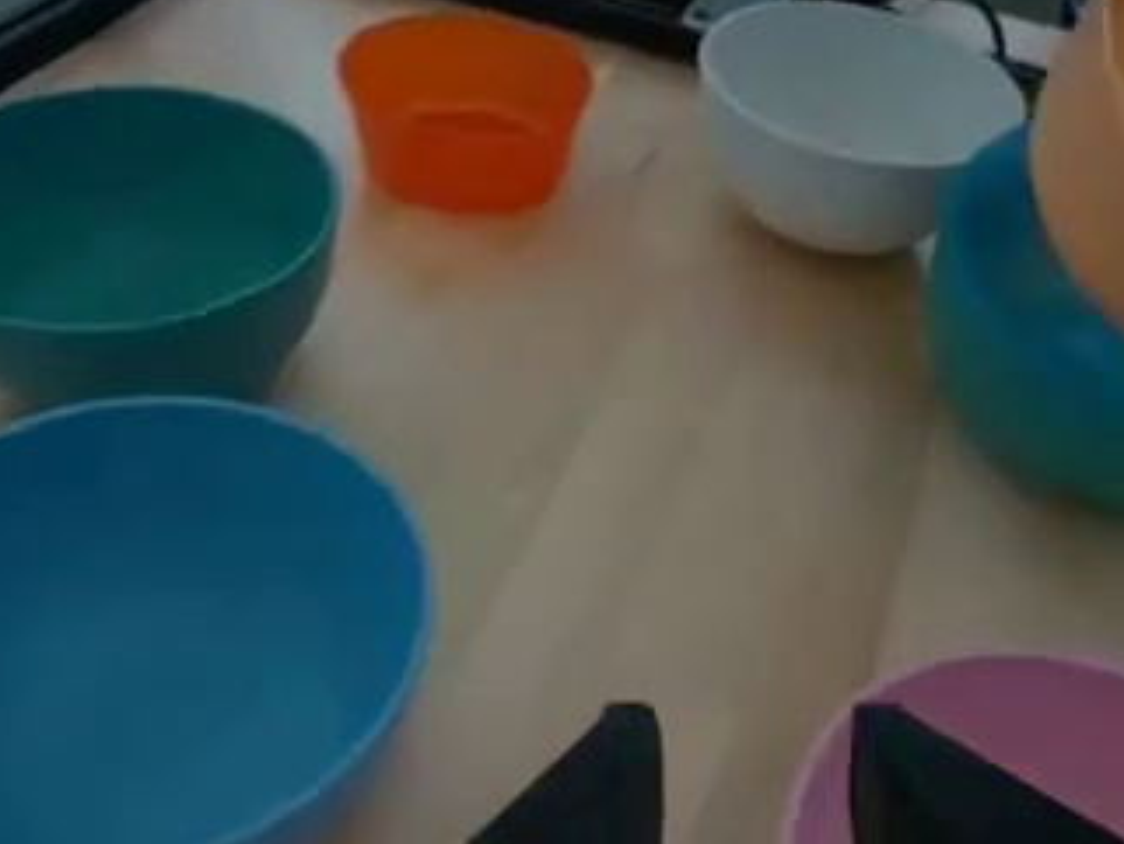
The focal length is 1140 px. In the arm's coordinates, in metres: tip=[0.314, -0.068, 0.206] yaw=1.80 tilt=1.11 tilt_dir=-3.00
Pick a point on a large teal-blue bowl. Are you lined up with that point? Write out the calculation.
Large teal-blue bowl: pixel (1094, 397)
Going straight down, the gripper lands: below the picture
Error right in the picture ≈ 0.163 m
Error up in the picture ≈ 0.250 m
Picture right, in the arm's axes = (cos(yaw), sin(yaw)) = (cos(1.80), sin(1.80)) = (-0.227, 0.974)
Picture up, in the arm's axes = (-sin(yaw), cos(yaw)) = (-0.974, -0.227)
Move = error right × picture right + error up × picture up = 0.163 × (-0.227, 0.974) + 0.250 × (-0.974, -0.227) = (-0.281, 0.102) m
Target = tip + move = (0.314, -0.068) + (-0.281, 0.102) = (0.033, 0.034) m
Distance to move = √((-0.281)² + 0.102²) = 0.299 m
Lined up (within 0.02 m)? 0.299 ≥ 0.02, so no
